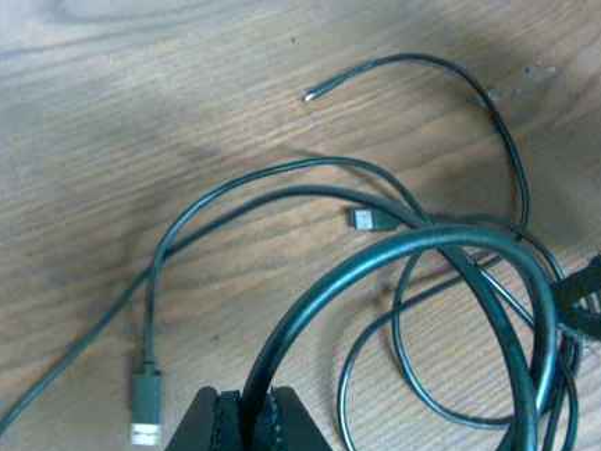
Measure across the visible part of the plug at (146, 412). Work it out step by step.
Physical span ≈ 4.1 cm
Endpoints: (146, 364), (146, 444)
Apparent span = 444 − 364 = 80 px
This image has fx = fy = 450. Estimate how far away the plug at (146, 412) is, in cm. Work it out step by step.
Distance from the camera = focal length × physical span / apparent span = 450 × 4.1 / 80 = 23.1 cm
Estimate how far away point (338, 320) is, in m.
0.270
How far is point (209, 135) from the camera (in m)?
0.303
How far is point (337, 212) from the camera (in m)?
0.295
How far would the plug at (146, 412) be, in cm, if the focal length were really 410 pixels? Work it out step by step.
Distance from the camera = focal length × physical span / apparent span = 410 × 4.1 / 80 = 21.0 cm
